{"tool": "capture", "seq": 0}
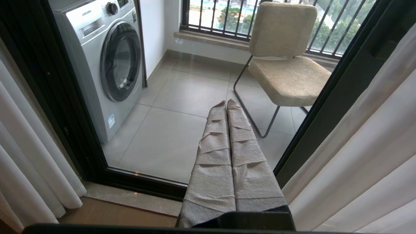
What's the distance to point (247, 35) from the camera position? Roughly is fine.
6 ft.
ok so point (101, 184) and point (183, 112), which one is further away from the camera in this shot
Point (183, 112).
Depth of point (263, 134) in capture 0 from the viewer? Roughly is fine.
5 ft.
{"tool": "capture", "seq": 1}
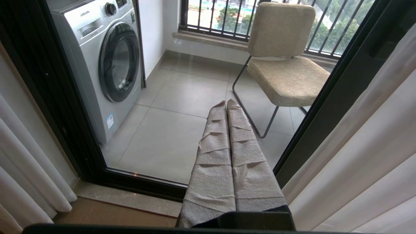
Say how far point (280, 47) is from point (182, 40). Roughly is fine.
3 ft.
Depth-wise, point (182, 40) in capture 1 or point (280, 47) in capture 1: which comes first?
Point (280, 47) in capture 1.
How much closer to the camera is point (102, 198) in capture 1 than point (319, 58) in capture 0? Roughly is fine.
2 ft.
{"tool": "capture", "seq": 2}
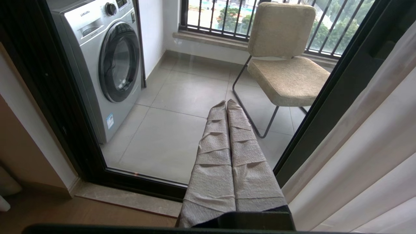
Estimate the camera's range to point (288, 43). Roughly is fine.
5 ft.
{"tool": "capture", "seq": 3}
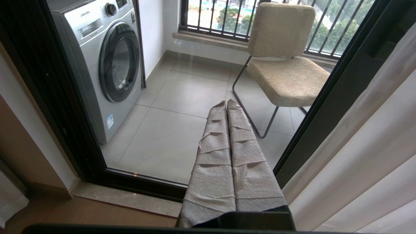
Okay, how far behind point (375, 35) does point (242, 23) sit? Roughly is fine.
4 ft.
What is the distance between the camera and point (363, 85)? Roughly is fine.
2 ft.
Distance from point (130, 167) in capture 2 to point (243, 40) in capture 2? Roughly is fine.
5 ft.
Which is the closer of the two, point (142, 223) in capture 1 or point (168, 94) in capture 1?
Point (142, 223) in capture 1.
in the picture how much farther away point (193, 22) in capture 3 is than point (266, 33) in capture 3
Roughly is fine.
1 ft.
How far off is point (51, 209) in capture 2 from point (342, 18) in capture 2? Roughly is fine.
8 ft.
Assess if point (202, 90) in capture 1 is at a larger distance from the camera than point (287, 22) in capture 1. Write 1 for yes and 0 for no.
1
